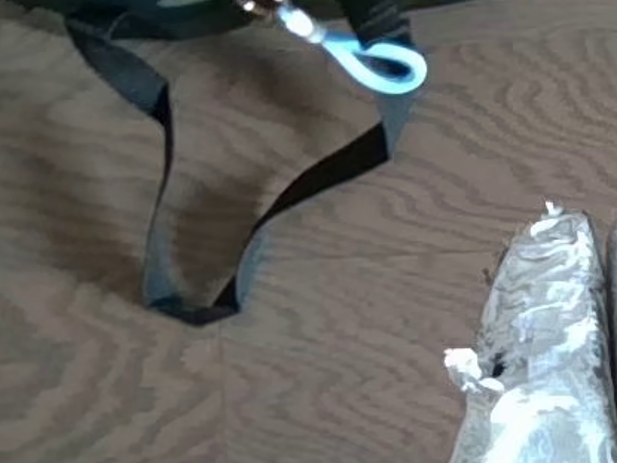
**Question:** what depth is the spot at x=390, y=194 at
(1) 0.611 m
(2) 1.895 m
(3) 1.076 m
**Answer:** (1) 0.611 m

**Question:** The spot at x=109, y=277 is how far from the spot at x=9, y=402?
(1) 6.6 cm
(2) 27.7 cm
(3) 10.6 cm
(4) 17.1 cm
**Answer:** (3) 10.6 cm

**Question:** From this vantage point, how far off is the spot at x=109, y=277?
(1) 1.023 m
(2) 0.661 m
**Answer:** (2) 0.661 m

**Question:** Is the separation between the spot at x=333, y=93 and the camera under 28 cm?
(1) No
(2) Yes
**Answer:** (1) No

